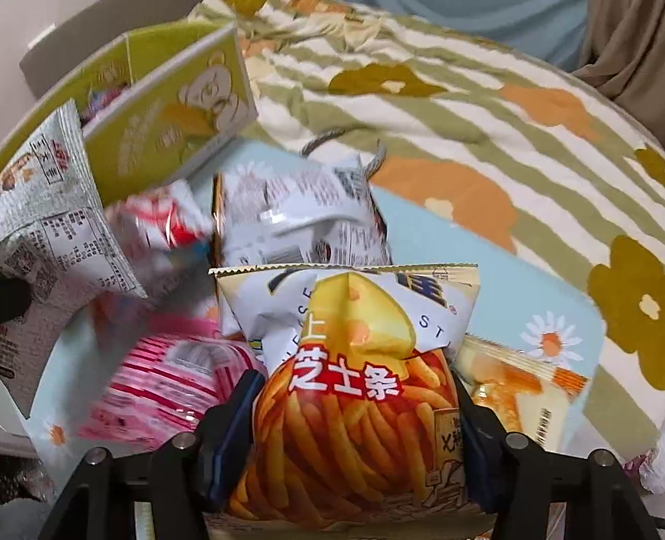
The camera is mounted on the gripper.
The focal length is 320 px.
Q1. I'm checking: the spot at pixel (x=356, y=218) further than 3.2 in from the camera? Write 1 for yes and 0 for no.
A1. 1

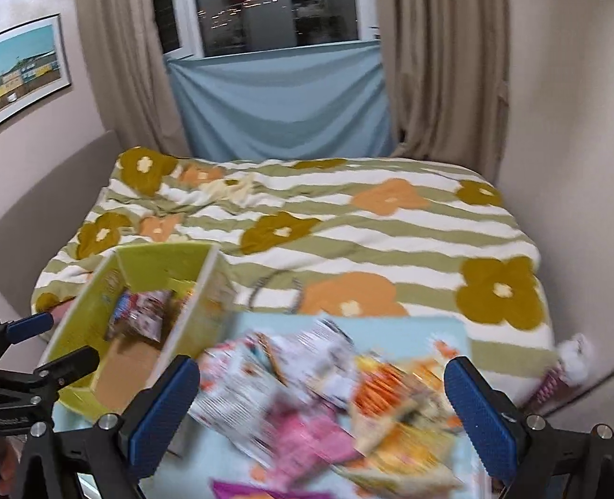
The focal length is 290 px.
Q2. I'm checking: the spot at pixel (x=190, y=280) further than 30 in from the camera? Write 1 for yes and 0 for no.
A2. 0

